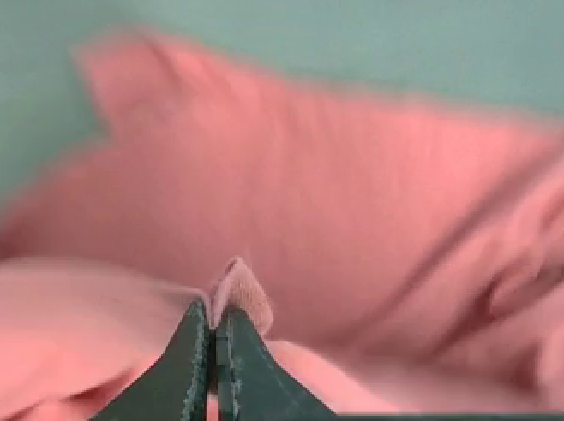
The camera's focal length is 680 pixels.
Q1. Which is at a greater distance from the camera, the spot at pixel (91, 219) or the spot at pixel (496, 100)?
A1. The spot at pixel (496, 100)

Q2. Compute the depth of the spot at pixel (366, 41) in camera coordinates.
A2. 417 mm

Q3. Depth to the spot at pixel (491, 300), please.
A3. 418 mm

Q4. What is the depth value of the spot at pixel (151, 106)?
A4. 385 mm

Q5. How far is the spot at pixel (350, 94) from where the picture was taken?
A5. 411 mm

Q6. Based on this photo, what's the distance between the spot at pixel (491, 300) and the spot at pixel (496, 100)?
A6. 126 mm

